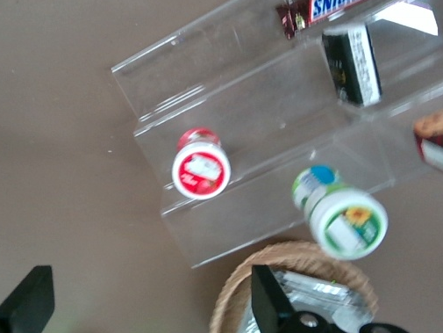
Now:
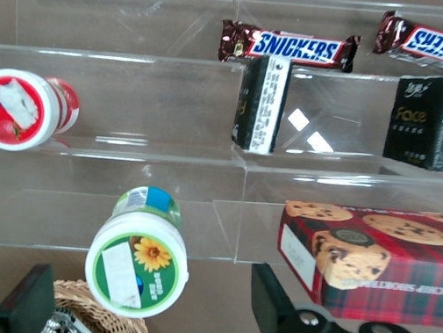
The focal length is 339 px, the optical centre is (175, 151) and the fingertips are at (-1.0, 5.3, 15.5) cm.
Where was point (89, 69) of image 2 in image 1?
[211, 109]
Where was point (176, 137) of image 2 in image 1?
[296, 118]
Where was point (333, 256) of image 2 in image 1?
out of view
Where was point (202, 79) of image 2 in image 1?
[292, 67]
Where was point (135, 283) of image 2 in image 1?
[354, 236]
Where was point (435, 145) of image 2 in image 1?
out of view
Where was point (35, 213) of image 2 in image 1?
[240, 224]
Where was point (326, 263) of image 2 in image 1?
out of view
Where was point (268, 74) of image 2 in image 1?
[353, 46]
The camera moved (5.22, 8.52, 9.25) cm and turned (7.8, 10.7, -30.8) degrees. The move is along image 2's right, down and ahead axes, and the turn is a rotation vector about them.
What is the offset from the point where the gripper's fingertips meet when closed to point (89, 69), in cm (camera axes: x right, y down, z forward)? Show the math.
Match in image 1: (211, 109)
Lens distortion: small
With the camera's turn undone = (211, 109) rotated by (-7.8, -10.7, 30.8) degrees = (155, 161)
Shift in y = 161 - 69 = 92 px
Pixels from centre = 161 - 151 = 10 px
Depth = (focal length * move down - pixels from centre * move ahead) / shift = (339 * 8.52 - 10 * 9.25) / 92 = (2888.28 - 92.5) / 92 = 2795.78 / 92 = 30.4 cm
Right of the camera = (x - centre x) * depth / focal length = (89 - 175) * 30.4 / 339 = -7.7 cm
Down from the camera = (y - centre y) * depth / focal length = (69 - 151) * 30.4 / 339 = -7.4 cm
From the fingertips = (right, down, depth) - fingertips = (-7.7, -7.4, 30.4) - (-1.0, 5.3, 15.5) = (-6.7, -12.7, 14.9) cm
Would the fingertips close on that exact spot? no
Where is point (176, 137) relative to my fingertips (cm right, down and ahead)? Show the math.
Match in image 1: (296, 118)
Lens distortion: small
With the camera's turn undone = (296, 118) rotated by (-7.8, -10.7, 30.8) degrees = (220, 210)
Shift in y = 210 - 137 = 73 px
Pixels from centre = 210 - 151 = 59 px
Depth = (focal length * move down - pixels from centre * move ahead) / shift = (339 * 8.52 - 59 * 9.25) / 73 = (2888.28 - 545.75) / 73 = 2342.53 / 73 = 32.1 cm
Right of the camera = (x - centre x) * depth / focal length = (176 - 175) * 32.1 / 339 = 0.1 cm
Down from the camera = (y - centre y) * depth / focal length = (137 - 151) * 32.1 / 339 = -1.3 cm
From the fingertips = (right, down, depth) - fingertips = (0.1, -1.3, 32.1) - (-1.0, 5.3, 15.5) = (1.1, -6.6, 16.6) cm
Would the fingertips close on that exact spot? no
